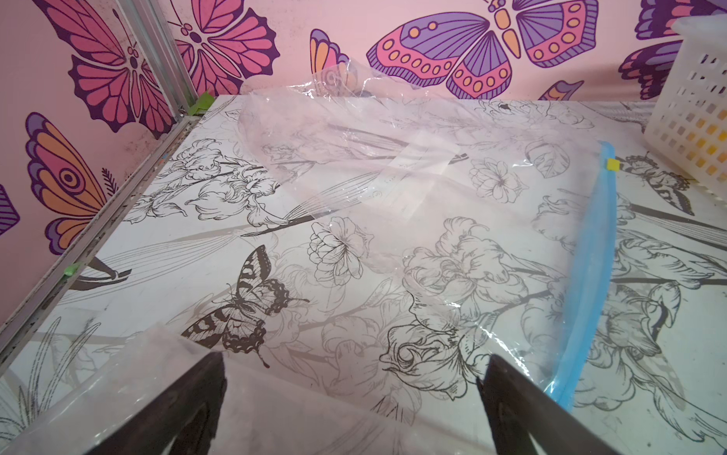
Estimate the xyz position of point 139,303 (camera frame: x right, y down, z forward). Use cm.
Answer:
(-16.3, 5.1, 18.5)

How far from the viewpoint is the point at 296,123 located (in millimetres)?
334

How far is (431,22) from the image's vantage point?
34.5 cm

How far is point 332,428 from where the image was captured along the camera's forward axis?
14.6 cm

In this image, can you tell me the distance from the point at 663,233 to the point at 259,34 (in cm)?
49.3

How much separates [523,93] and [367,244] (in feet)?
1.219

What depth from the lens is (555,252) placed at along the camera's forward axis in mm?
221

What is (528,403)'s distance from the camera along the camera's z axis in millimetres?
74

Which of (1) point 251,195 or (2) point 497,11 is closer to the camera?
(1) point 251,195

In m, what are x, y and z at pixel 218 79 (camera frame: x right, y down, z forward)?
(-0.227, -0.217, 0.396)

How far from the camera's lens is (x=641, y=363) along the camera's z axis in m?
0.171

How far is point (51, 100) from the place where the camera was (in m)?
0.241

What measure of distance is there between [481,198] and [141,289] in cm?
29.6

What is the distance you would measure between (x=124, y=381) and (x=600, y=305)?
12.51 inches

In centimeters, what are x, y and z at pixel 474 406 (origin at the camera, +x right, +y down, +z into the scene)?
(6.3, 9.6, 15.4)

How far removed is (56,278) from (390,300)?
0.293m

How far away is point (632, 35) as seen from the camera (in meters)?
0.356

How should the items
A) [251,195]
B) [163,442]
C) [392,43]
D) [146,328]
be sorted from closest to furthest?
[163,442] → [146,328] → [251,195] → [392,43]

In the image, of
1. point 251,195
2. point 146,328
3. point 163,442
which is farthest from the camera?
point 251,195

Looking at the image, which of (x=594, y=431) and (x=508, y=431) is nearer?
(x=508, y=431)

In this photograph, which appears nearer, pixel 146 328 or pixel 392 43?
pixel 146 328

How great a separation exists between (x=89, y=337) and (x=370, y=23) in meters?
0.417

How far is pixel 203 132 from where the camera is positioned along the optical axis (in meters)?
0.318
